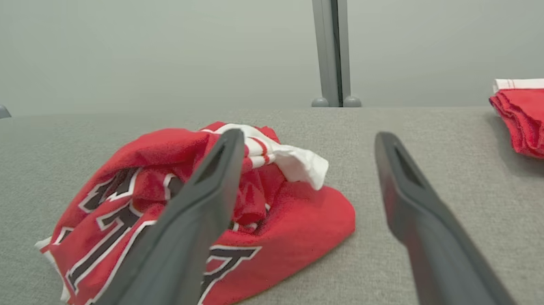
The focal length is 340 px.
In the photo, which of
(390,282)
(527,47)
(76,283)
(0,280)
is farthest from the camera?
(527,47)

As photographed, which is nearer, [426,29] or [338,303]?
[338,303]

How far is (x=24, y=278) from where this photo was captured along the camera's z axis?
0.263 metres

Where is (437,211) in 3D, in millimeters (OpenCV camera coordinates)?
(38, 14, 74)

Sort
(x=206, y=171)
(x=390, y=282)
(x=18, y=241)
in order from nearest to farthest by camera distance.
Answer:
(x=206, y=171), (x=390, y=282), (x=18, y=241)

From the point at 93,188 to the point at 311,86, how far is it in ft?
1.867

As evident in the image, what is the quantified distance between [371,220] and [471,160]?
11.8cm

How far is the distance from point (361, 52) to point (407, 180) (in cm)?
60.4

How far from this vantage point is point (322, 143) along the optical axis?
1.120ft

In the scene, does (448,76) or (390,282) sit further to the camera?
(448,76)

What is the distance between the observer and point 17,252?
0.943 feet

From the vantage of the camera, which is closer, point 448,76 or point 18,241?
point 18,241

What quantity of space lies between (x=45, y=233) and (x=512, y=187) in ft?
1.250

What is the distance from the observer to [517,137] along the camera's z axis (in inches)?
9.89

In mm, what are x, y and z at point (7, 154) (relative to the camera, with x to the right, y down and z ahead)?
(-328, 1, 449)

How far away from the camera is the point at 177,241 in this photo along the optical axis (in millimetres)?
73

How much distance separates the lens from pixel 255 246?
0.623 feet

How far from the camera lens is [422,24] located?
0.566m

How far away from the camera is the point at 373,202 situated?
10.12 inches

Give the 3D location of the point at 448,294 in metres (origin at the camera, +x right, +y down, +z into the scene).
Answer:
(0.033, 0.027, 0.060)

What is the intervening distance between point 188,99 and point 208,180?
2.521 ft

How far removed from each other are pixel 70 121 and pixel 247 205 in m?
0.451

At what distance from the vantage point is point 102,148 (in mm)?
413
